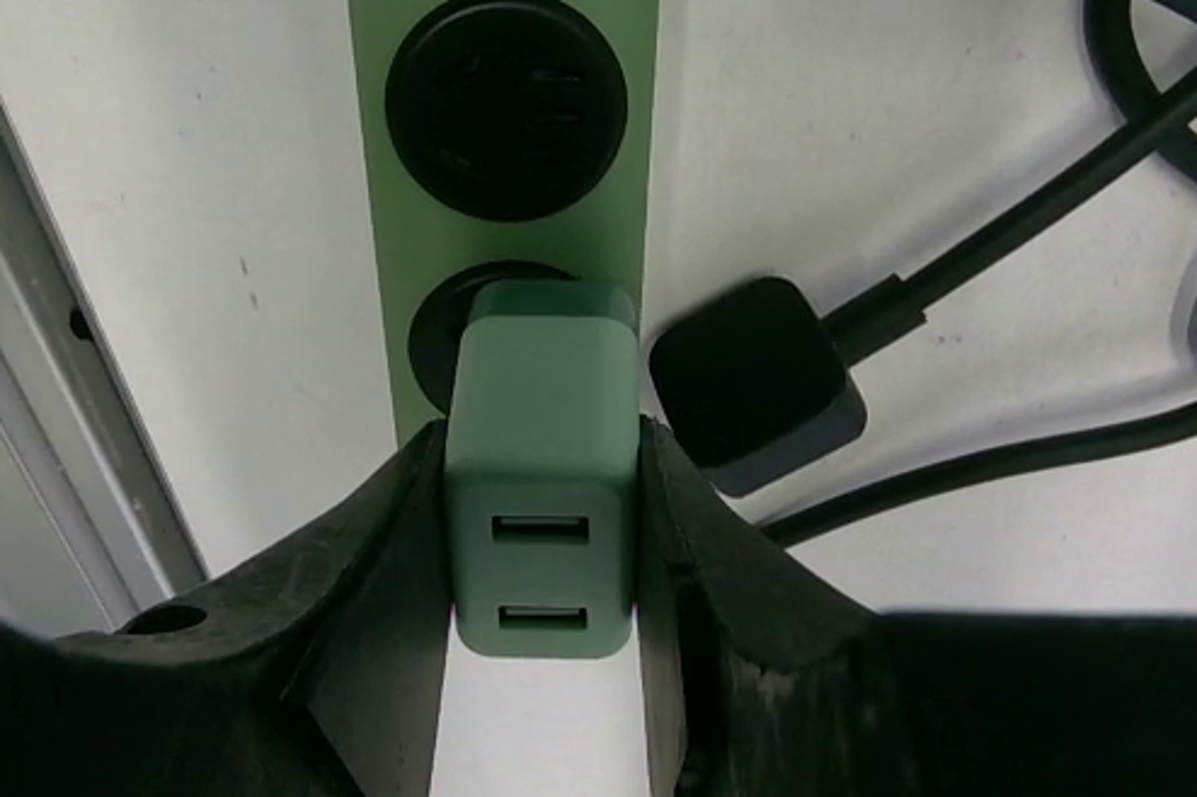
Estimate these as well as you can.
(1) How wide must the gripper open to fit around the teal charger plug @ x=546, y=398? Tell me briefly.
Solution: The estimated width of the teal charger plug @ x=546, y=398 is 0.9 in.
